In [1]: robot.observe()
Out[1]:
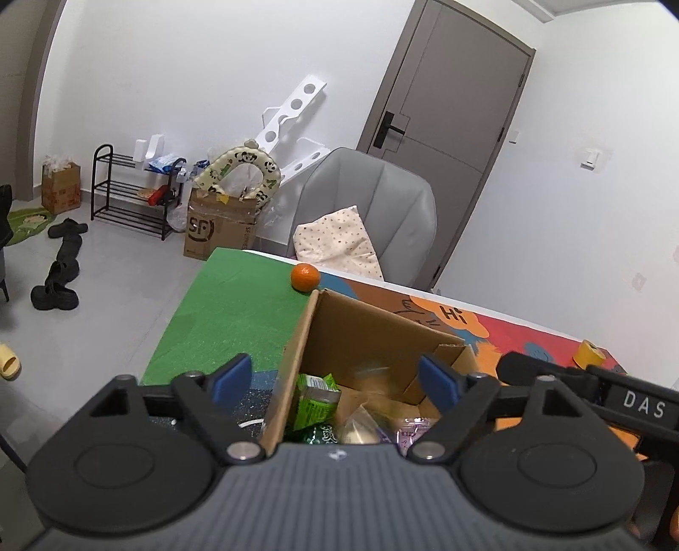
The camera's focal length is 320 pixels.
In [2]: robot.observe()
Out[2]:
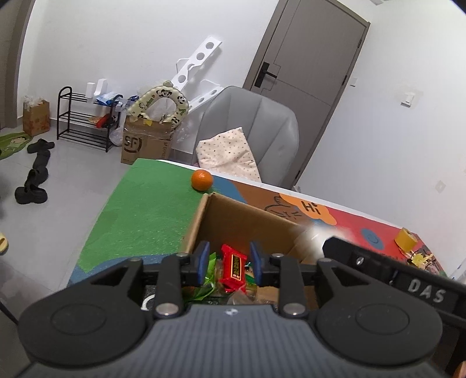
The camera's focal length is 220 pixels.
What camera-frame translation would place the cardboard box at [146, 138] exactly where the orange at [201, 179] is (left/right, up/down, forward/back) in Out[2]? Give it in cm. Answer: 58.1 cm right, then 39.2 cm down, then 110.4 cm back
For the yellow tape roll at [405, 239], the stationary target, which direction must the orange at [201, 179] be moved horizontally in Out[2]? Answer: right
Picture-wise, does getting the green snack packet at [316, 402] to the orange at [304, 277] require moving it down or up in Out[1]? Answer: up
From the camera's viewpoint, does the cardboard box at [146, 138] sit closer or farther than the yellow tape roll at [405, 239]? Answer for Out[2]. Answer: farther
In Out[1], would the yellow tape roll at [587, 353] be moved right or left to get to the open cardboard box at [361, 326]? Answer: left
